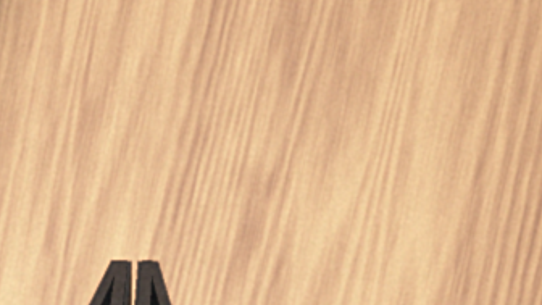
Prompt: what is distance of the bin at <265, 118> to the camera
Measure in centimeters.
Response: 31.4 cm

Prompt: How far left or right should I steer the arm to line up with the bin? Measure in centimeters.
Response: 3.7 cm to the right

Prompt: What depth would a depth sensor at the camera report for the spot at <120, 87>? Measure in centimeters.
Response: 32.5 cm

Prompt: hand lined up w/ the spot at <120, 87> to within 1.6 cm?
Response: no

